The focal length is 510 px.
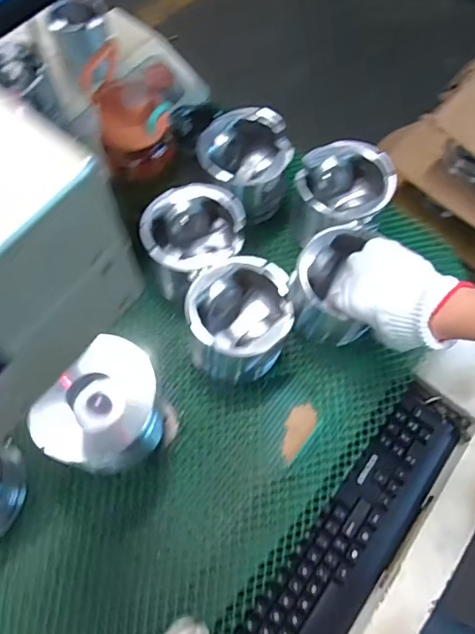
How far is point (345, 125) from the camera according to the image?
2068mm

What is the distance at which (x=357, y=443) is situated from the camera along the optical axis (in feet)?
1.887

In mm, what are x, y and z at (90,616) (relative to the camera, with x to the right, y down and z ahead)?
(-145, 297, 502)

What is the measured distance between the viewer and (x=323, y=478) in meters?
0.555

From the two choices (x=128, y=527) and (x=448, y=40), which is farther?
(x=448, y=40)

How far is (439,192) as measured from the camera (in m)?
0.891

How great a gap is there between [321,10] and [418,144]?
1.393 m

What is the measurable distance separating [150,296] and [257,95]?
1.787m

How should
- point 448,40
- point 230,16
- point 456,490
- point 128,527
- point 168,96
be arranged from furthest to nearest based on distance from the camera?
point 230,16, point 448,40, point 168,96, point 456,490, point 128,527

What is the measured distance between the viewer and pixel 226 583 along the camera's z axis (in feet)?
1.671

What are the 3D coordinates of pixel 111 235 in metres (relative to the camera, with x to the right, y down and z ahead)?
(-0.047, -0.030, 0.190)

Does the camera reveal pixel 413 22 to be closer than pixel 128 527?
No

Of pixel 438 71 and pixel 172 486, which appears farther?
pixel 438 71

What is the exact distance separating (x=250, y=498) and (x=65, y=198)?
1.477ft

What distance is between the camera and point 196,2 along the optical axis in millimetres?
2052

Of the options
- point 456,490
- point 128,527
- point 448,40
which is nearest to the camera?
point 128,527

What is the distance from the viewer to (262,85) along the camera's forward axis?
6.992 feet

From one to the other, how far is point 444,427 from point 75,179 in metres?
0.646

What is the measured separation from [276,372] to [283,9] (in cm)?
195.3

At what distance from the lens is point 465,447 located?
66.3 cm

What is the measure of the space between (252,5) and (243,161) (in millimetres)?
1744

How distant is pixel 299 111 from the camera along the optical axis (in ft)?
7.046

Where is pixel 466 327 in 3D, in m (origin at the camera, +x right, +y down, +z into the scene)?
(0.192, 0.009, 0.425)
